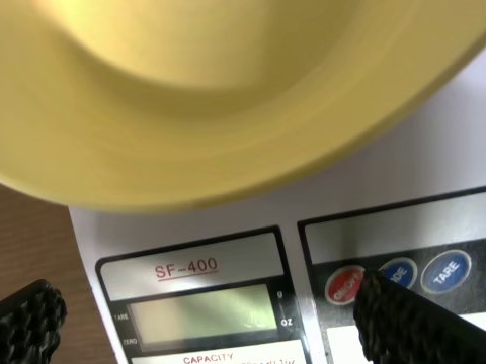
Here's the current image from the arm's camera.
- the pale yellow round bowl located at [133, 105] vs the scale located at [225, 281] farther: The scale
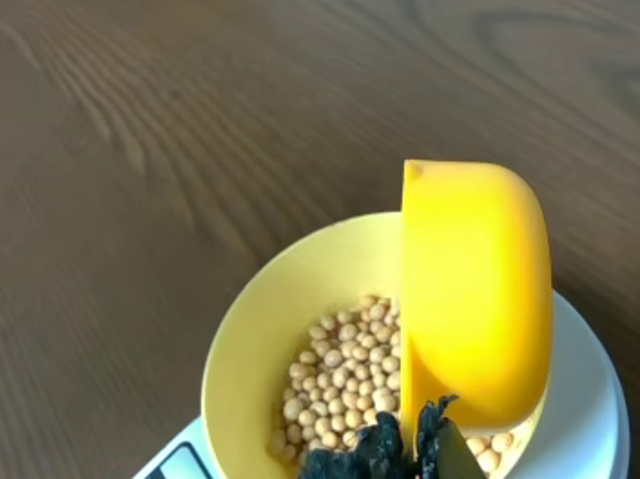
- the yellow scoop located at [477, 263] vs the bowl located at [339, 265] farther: The bowl
